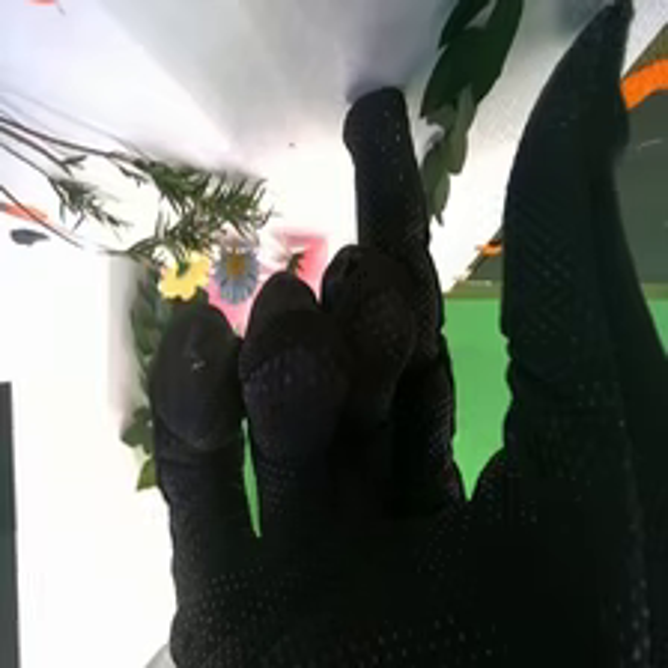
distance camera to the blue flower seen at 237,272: 0.27 meters
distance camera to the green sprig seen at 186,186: 0.16 meters
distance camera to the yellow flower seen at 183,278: 0.28 meters
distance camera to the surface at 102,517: 2.71 meters
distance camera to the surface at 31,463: 2.41 meters
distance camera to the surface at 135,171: 0.15 meters
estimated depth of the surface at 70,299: 2.49 meters
